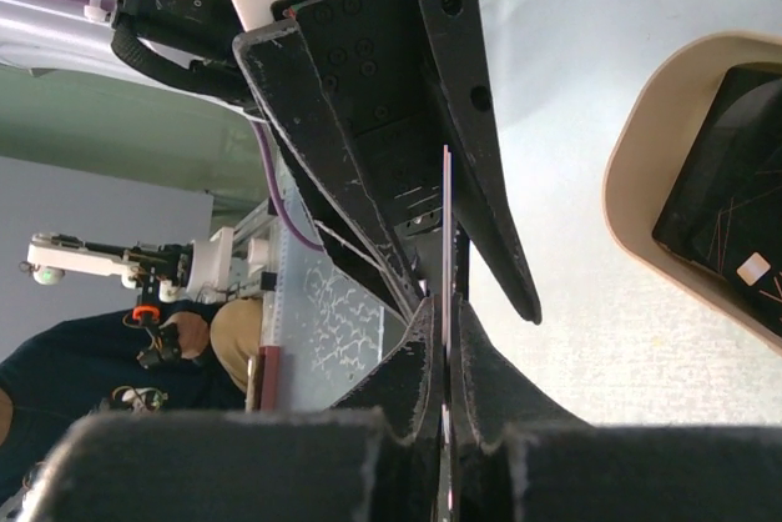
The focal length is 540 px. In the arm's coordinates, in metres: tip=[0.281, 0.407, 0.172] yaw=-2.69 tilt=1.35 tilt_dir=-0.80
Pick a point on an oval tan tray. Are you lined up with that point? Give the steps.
Oval tan tray: pixel (667, 115)
Going straight down, the gripper lands at: (744, 343)
Offset right in the picture ~ -0.004 m
Offset up in the picture ~ 0.105 m
Picture right, in the arm's axes = (cos(yaw), sin(yaw)) = (cos(-2.69), sin(-2.69)) = (-0.900, -0.436)
Picture up, in the arm's axes = (-sin(yaw), cos(yaw)) = (0.436, -0.900)
Move = offset right * picture right + offset up * picture up = -0.004 * (-0.900, -0.436) + 0.105 * (0.436, -0.900) = (0.049, -0.093) m
Goal = tip + move = (0.281, 0.407) + (0.049, -0.093) = (0.330, 0.314) m
Length of the move = sqrt(0.049**2 + (-0.093)**2) = 0.105 m
Lined up (within 0.02 m)? 0.105 >= 0.02, so no
